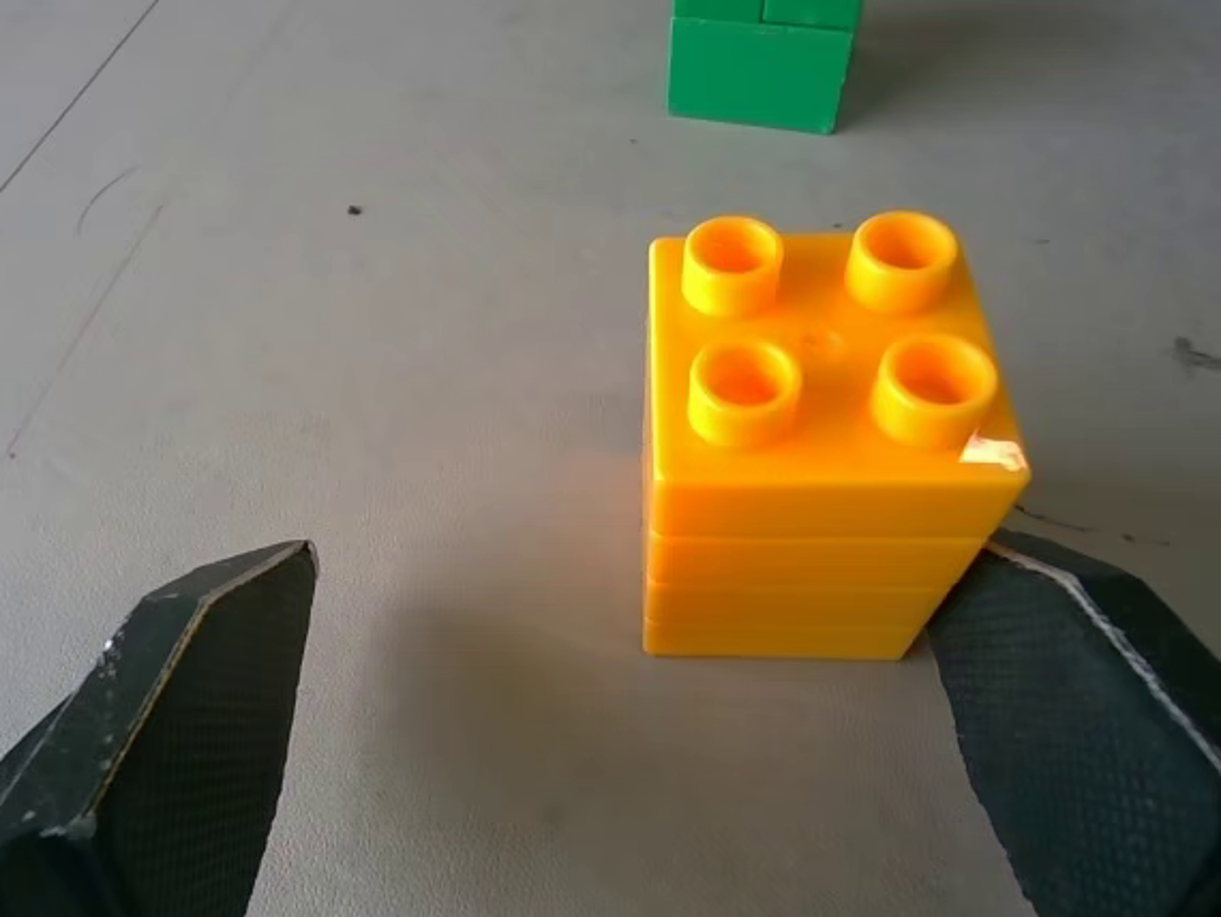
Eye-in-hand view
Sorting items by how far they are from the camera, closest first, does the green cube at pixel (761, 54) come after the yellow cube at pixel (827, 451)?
yes
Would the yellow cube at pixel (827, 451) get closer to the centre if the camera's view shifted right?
yes
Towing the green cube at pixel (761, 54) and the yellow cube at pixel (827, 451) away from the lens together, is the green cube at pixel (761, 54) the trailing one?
no
